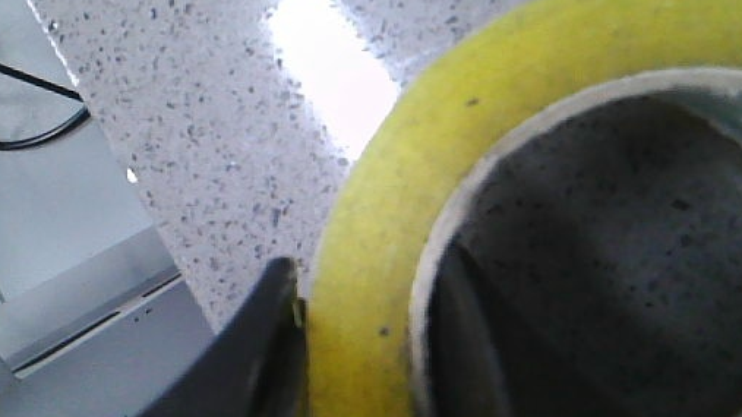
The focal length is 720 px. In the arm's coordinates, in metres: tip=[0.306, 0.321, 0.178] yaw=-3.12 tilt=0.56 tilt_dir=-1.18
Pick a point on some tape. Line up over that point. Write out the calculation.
Tape: at (731, 40)
Where the gripper would land: (375, 309)
Error right in the picture ≈ 0.052 m
Error up in the picture ≈ 0.035 m
Picture right, in the arm's axes = (cos(yaw), sin(yaw)) = (cos(-3.12), sin(-3.12)) = (-1.000, -0.022)
Picture up, in the arm's axes = (-sin(yaw), cos(yaw)) = (0.022, -1.000)
Move = error right × picture right + error up × picture up = 0.052 × (-1.000, -0.022) + 0.035 × (0.022, -1.000) = (-0.051, -0.036) m
Goal = tip + move = (0.306, 0.321) + (-0.051, -0.036) = (0.255, 0.285) m
Distance to move = √((-0.051)² + (-0.036)²) = 0.062 m
Lined up already (within 0.02 m)? 0.062 ≥ 0.02, so no
